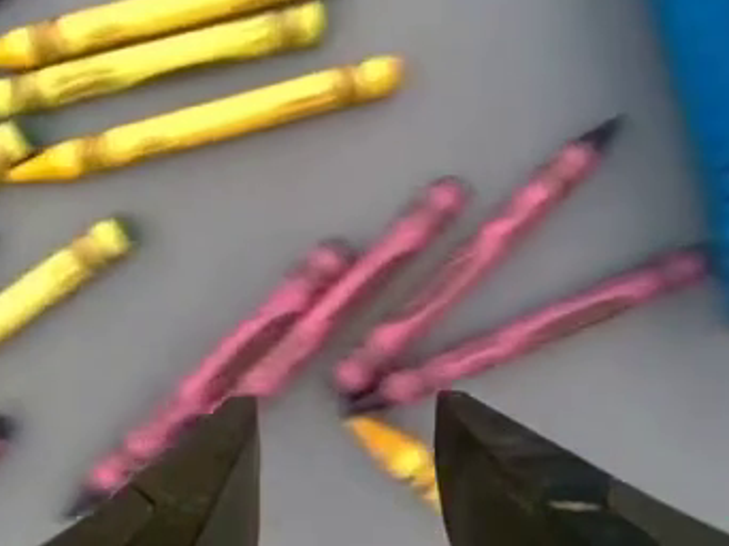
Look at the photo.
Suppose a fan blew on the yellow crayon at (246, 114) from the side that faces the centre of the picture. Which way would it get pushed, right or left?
left
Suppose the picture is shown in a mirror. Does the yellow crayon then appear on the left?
no
